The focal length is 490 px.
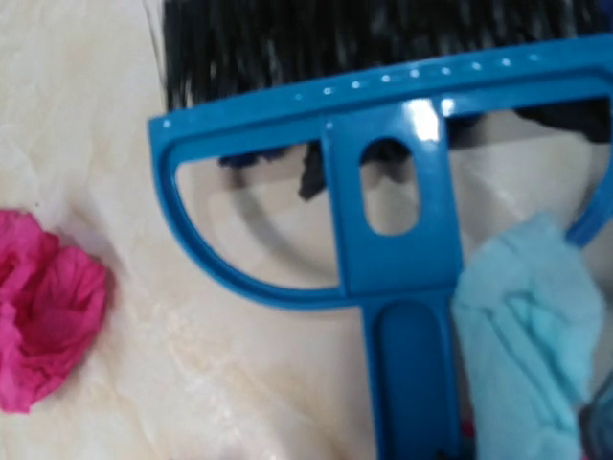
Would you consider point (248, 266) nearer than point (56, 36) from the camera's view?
Yes

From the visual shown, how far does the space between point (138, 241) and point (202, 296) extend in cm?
2.7

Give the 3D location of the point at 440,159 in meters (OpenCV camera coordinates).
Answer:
(0.028, -0.014, 0.097)

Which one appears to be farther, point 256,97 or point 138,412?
point 138,412

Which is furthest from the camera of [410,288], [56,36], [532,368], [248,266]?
[56,36]

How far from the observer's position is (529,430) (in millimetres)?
69

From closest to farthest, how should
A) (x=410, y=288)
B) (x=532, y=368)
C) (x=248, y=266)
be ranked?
(x=532, y=368) < (x=410, y=288) < (x=248, y=266)

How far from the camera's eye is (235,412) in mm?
124

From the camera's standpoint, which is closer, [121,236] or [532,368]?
[532,368]

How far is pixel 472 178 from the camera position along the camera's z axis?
0.113 metres

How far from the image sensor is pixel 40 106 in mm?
158

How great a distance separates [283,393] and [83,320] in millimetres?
61

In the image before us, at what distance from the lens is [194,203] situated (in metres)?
0.134

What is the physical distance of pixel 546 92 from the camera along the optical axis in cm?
9.0

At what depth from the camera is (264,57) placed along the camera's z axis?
110mm

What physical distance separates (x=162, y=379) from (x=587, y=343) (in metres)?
0.107

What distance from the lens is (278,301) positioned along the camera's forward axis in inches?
4.30

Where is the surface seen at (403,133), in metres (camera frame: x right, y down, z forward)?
(0.021, -0.020, 0.098)

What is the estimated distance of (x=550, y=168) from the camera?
10.7 cm

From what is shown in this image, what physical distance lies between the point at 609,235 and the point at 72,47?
0.175 m

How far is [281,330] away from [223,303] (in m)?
0.018

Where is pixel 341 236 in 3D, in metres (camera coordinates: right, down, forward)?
(0.008, 0.001, 0.101)

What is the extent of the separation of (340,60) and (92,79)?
94mm
